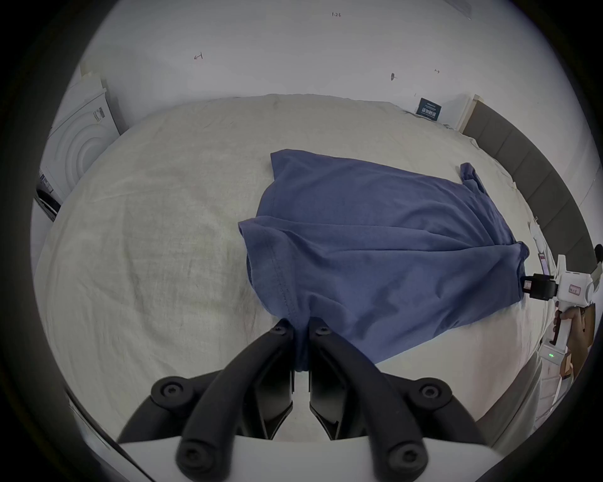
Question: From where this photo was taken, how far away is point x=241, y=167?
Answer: 27.9cm

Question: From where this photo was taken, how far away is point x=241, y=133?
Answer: 35.5cm

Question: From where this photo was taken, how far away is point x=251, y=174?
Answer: 27.2cm

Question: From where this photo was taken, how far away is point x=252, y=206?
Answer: 23.7cm

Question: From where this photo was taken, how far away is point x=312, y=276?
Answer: 17.3cm

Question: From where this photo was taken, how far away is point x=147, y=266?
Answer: 18.0cm

